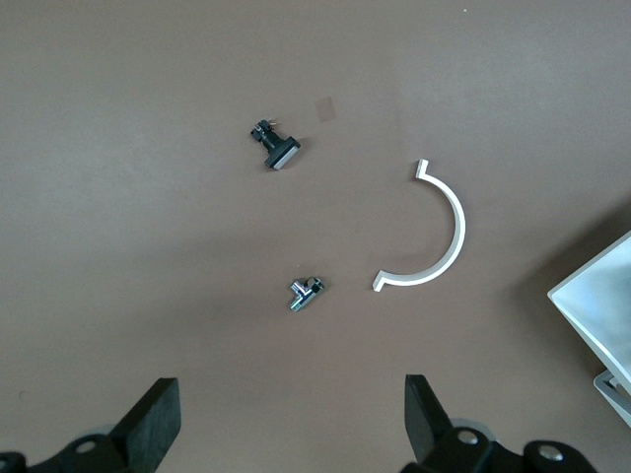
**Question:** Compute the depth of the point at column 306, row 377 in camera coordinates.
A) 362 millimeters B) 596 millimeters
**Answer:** B

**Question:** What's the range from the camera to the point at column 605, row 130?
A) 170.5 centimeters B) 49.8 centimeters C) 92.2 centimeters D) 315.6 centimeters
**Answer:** B

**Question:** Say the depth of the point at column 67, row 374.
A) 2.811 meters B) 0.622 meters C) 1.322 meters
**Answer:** B

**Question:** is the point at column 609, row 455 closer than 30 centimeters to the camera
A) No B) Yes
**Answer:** A

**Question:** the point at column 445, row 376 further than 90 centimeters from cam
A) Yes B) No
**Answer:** B

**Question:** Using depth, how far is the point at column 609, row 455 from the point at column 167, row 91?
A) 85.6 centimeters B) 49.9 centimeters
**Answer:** A

